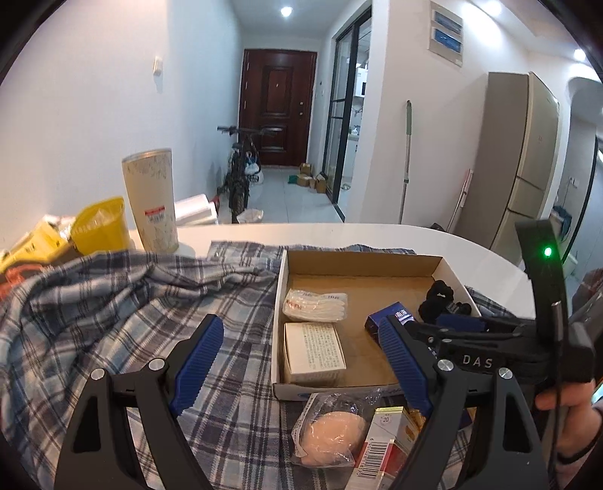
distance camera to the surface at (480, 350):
101 mm
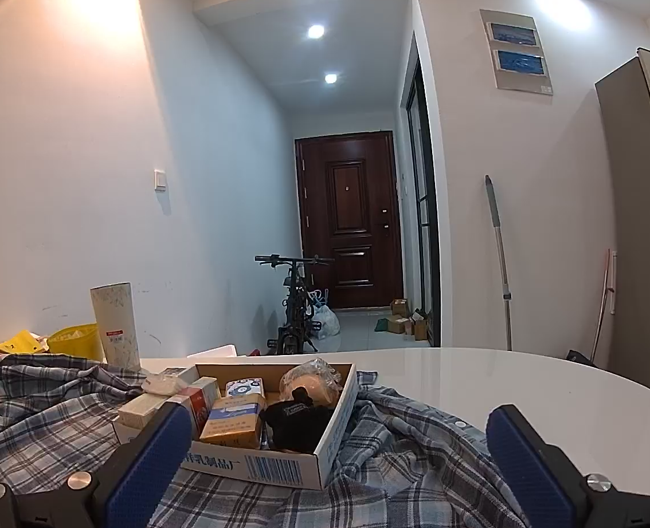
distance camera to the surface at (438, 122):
1509 mm
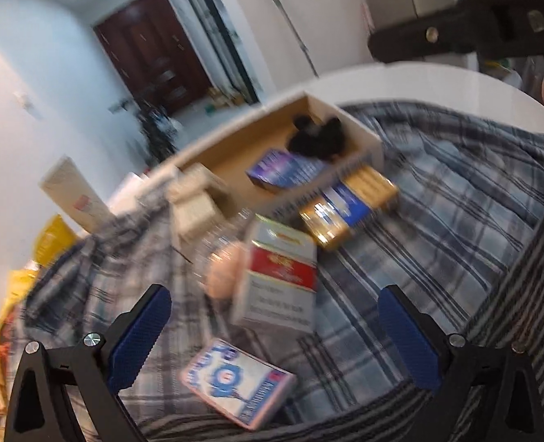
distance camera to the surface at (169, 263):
290 mm
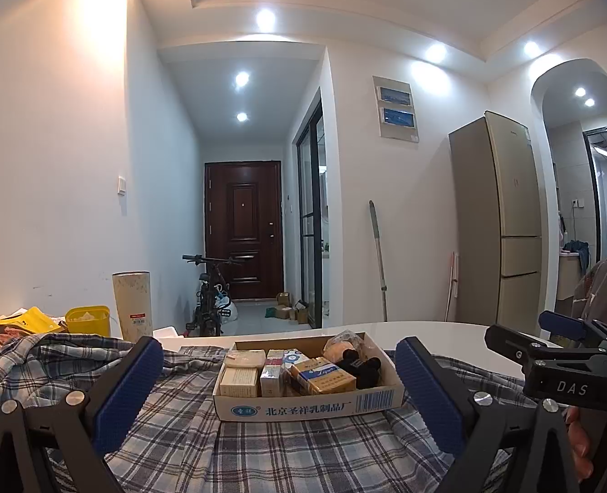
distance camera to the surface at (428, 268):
1827 mm
